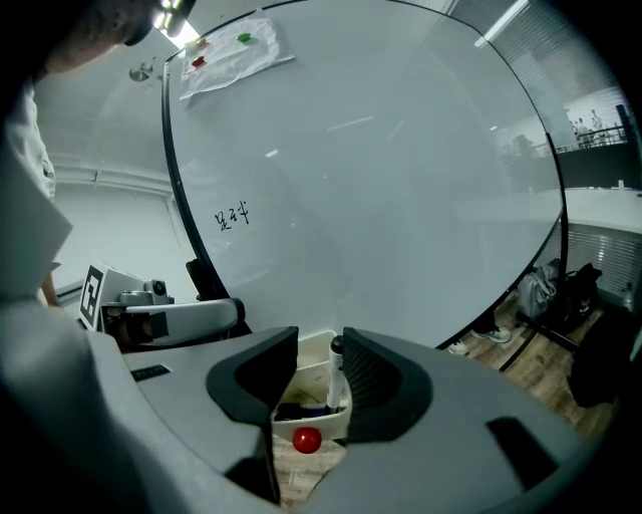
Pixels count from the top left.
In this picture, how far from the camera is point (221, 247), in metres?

Roughly 0.178 m.

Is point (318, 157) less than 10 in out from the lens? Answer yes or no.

Yes

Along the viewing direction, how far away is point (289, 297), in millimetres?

The depth is 191 mm.

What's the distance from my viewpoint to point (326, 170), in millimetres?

Point (326, 170) sits about 166 mm away.

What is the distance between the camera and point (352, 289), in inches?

Somewhere near 7.5 in.

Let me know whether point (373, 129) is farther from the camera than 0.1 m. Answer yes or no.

Yes

